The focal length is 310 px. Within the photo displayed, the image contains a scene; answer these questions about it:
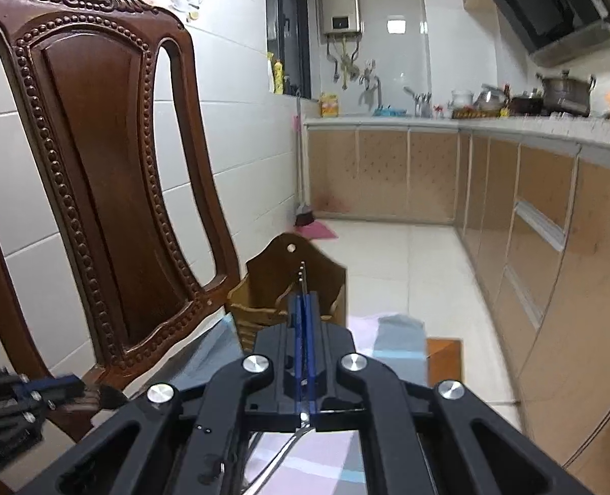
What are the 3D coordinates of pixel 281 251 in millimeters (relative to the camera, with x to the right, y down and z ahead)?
(-31, 5, 403)

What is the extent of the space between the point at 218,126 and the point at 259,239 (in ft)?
2.170

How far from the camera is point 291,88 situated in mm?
1972

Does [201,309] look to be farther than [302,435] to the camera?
Yes

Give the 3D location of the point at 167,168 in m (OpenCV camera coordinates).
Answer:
(-0.453, -0.252, 0.934)

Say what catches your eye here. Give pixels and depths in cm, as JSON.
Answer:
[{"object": "carved wooden chair", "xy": [96, 176], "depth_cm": 30.3}, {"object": "holder", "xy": [288, 283], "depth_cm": 41.5}, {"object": "metal fork", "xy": [274, 463], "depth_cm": 28.4}]

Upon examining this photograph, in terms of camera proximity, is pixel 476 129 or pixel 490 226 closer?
pixel 490 226

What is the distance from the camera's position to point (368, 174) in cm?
221.3

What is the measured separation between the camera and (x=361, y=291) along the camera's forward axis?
1.442 meters

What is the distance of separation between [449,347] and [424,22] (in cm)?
267.9

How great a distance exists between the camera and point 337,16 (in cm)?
212.7

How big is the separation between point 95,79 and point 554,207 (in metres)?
0.971

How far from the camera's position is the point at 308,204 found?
7.759 feet

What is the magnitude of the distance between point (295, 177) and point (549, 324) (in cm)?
177.9

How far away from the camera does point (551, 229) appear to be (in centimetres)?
62.9

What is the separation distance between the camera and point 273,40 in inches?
70.67

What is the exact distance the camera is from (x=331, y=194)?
7.768 feet

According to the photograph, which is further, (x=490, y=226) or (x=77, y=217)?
(x=490, y=226)
